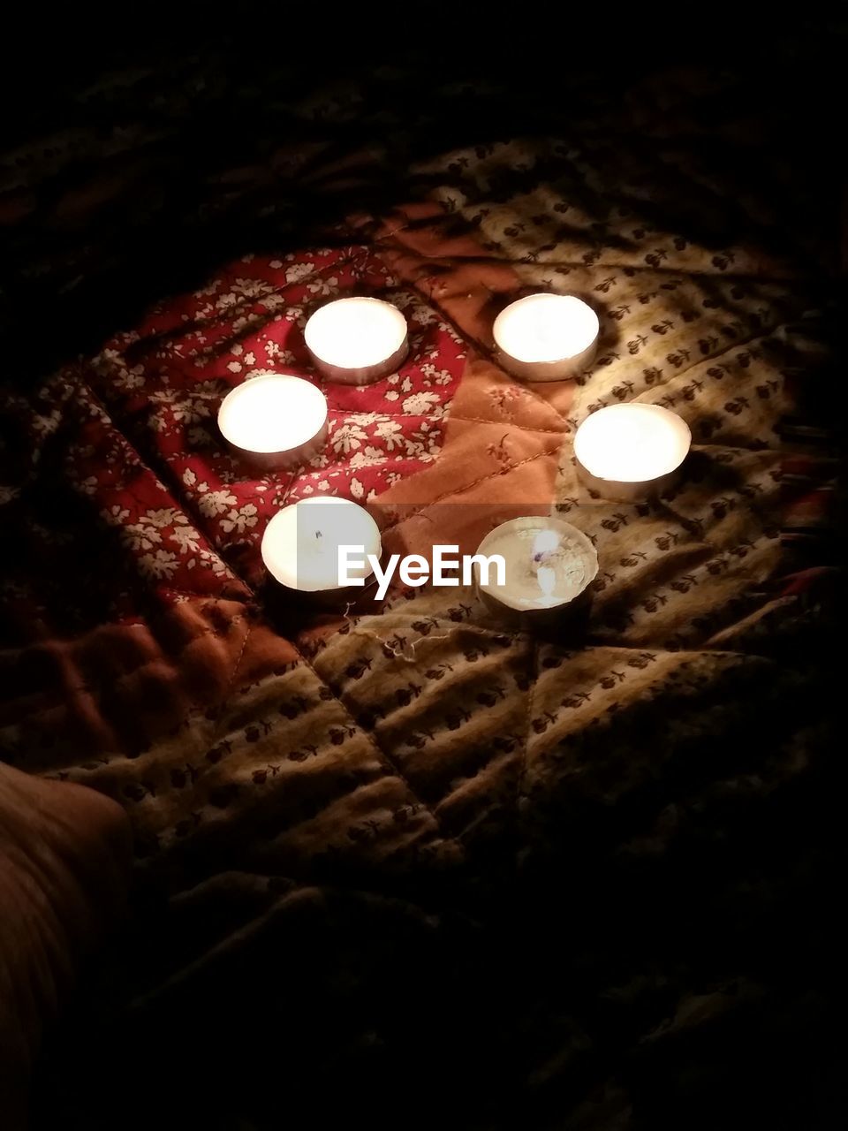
estimated width of the metal candle cup at x=318, y=546 = 0.037 m
width (the tea light candle at x=537, y=569) = 0.038 m
